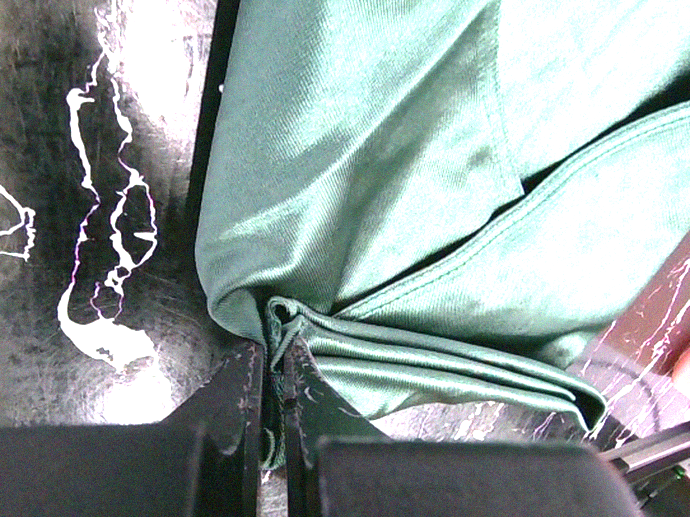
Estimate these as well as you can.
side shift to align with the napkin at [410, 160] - 4cm to the right.
